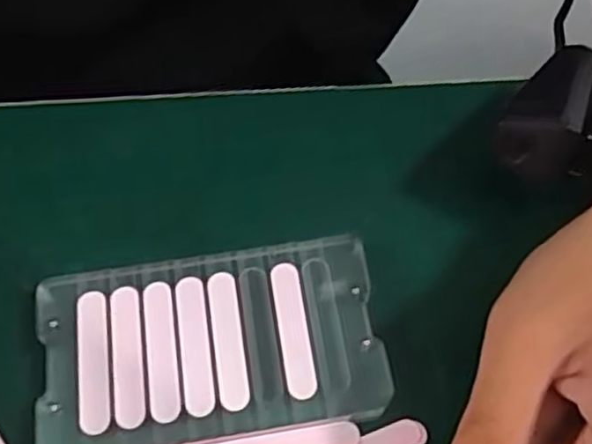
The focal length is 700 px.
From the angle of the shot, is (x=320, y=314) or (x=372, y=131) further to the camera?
(x=372, y=131)

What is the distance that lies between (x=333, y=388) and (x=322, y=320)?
2.5cm

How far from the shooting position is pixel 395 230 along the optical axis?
0.296m

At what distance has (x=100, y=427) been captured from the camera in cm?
24.2

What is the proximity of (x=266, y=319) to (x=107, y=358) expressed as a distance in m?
0.058

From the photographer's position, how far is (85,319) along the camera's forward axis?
0.259 meters

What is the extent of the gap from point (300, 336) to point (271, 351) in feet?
0.039

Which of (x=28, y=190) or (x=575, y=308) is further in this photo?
(x=28, y=190)

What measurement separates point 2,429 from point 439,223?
185 millimetres

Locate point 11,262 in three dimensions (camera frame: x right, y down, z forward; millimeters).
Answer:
(-113, 16, 284)

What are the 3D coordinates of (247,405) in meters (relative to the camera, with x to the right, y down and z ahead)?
(-0.017, 0.063, 0.245)

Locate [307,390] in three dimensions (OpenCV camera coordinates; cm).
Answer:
(0.4, 5.9, 24.8)

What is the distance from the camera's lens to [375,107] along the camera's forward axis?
315mm

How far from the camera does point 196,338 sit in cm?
25.6

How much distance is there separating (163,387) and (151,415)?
0.40 inches

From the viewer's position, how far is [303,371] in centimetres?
25.1

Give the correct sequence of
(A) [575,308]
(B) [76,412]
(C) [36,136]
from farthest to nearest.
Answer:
1. (C) [36,136]
2. (B) [76,412]
3. (A) [575,308]

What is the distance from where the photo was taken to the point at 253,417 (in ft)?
0.797

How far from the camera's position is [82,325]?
10.16 inches

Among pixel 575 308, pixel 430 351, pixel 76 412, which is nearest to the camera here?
pixel 575 308

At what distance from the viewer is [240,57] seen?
0.365 metres

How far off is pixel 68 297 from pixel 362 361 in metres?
0.110

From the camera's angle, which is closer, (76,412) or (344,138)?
(76,412)
